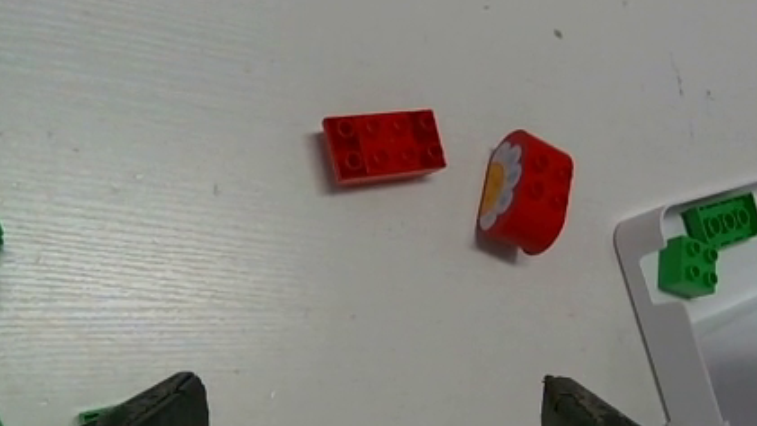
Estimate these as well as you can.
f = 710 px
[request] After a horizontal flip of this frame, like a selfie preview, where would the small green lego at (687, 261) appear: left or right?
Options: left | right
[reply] left
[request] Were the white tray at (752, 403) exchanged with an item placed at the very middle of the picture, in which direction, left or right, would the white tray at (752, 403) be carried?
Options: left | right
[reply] left
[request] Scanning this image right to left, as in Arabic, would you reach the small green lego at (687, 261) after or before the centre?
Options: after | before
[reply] before
